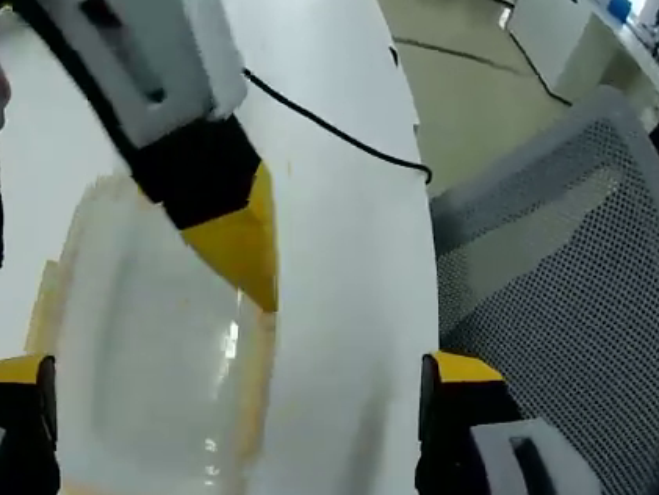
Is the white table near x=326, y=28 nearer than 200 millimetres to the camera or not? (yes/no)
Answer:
no
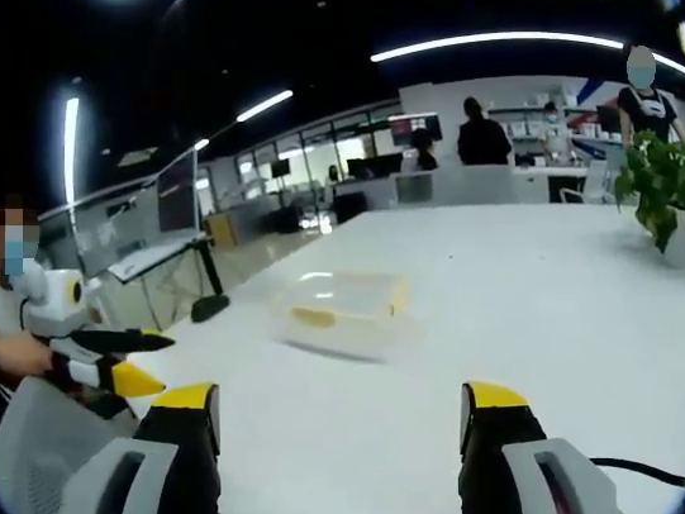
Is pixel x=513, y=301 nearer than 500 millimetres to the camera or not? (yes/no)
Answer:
yes
